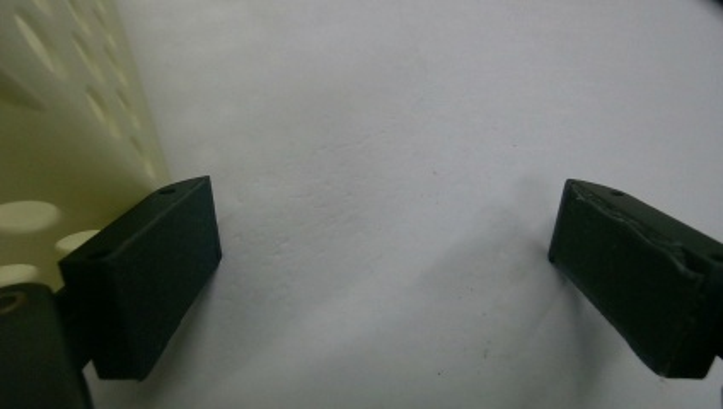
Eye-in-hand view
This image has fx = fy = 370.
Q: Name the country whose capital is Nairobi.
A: Kenya
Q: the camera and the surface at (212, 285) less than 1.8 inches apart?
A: No
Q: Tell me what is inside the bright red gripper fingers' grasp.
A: The fingers are black, and nothing is between them.
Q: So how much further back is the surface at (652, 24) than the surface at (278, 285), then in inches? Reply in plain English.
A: Measured from the camera, the surface at (652, 24) sits behind the surface at (278, 285) by 1.8 inches.
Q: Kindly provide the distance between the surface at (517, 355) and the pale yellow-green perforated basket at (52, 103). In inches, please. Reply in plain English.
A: The Euclidean distance from the surface at (517, 355) to the pale yellow-green perforated basket at (52, 103) measures 4.0 inches.
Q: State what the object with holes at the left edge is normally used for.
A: It looks like a basket, which is normally used for holding or storing things.
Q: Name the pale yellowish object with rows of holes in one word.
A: Basket
